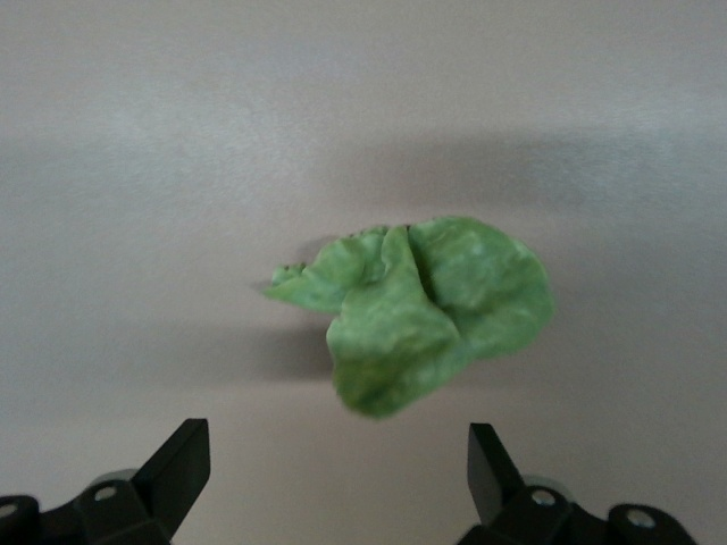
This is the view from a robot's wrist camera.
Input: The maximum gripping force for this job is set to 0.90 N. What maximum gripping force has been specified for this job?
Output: The specified maximum gripping force is 0.90 N.
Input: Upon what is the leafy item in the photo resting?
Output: The leafy item is resting on a plain, smooth, pale surface.
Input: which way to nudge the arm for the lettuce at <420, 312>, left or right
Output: right
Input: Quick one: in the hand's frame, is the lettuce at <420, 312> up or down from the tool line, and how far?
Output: up: 4.5 cm
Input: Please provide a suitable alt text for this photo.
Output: A folded lettuce leaf lies in view of a two-fingered gripper.
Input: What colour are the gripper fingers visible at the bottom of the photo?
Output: Black
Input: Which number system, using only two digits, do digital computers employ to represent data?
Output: The binary system
